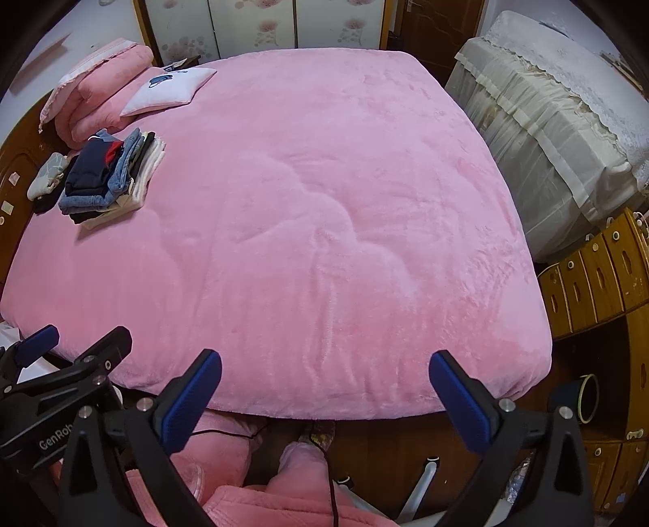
Question: What's the camera depth reading for the spot at [400, 139]?
(A) 56.6cm
(B) 40.3cm
Answer: (A) 56.6cm

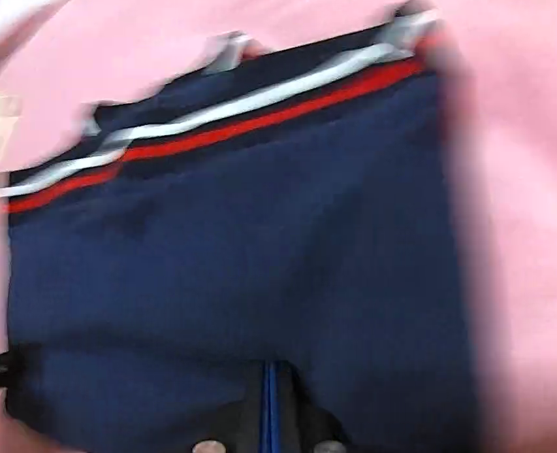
Question: What's the camera depth reading for the spot at [179, 133]?
(A) 4.8cm
(B) 18.6cm
(C) 9.5cm
Answer: (B) 18.6cm

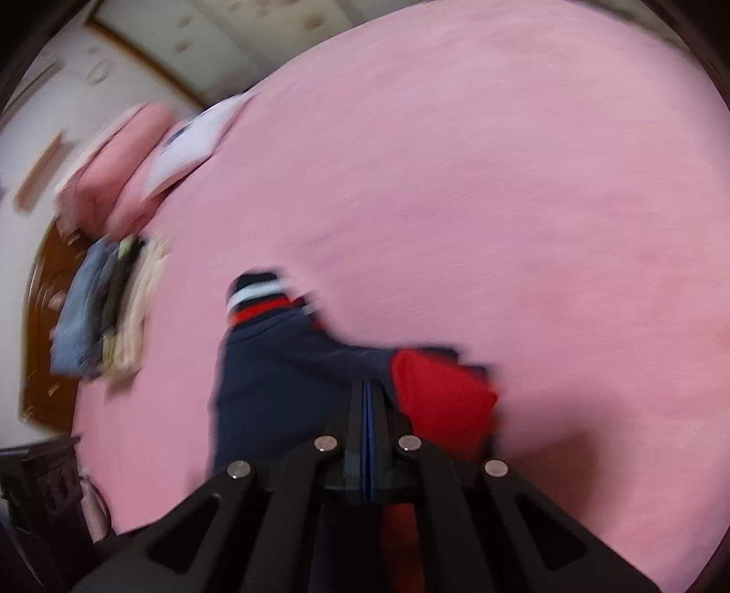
Question: What's the camera depth reading for the spot at [515, 180]?
(A) 13.6cm
(B) 45.6cm
(C) 83.5cm
(D) 24.9cm
Answer: (A) 13.6cm

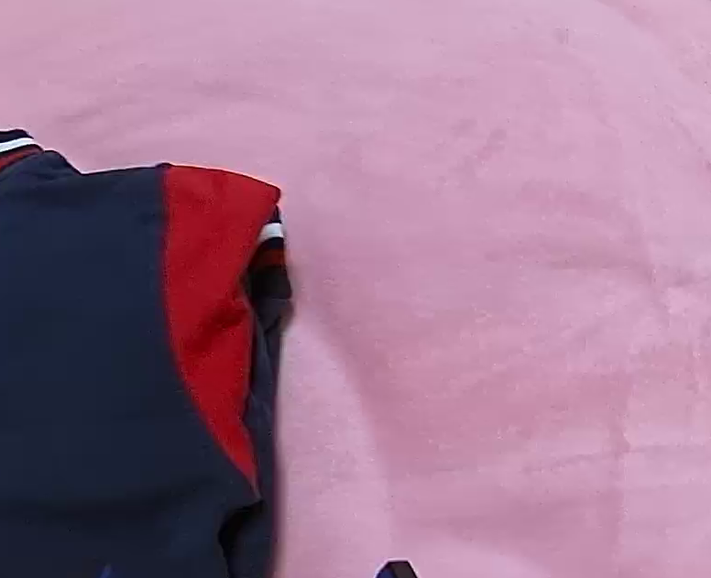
Question: What's the camera depth reading for the spot at [675, 371]?
(A) 22.2cm
(B) 13.3cm
Answer: (A) 22.2cm

